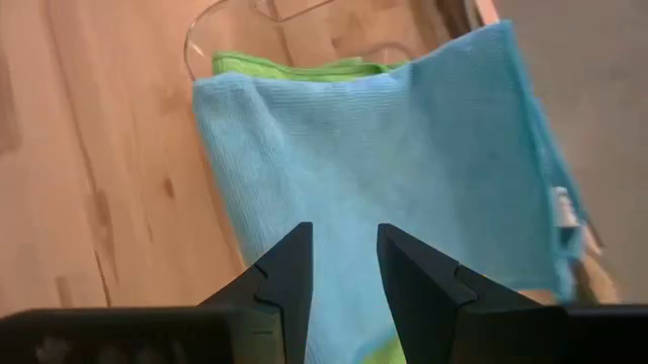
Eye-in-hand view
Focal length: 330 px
<question>Is pixel <144, 66> farther from the camera than the blue towel located at <404, 161>, or is it the other way around?</question>
<answer>Pixel <144, 66></answer>
<question>Distance of pixel <240, 127> from the lens? Round it.</question>
<answer>16 cm</answer>
<question>So how far is pixel <144, 66> from the blue towel located at <404, 161>? Round it.</question>
<answer>26 cm</answer>
<question>how far away is pixel <388, 149> from the camera in this shot
Round it.</question>
<answer>20 cm</answer>
<question>Depth of pixel <69, 81> from the viewer? Round it.</question>
<answer>31 cm</answer>
<question>dist pixel <589, 145> to pixel <69, 81>? Round it.</question>
<answer>46 cm</answer>
<question>From the camera, how far is pixel <600, 189>? Round it.</question>
<answer>25 cm</answer>
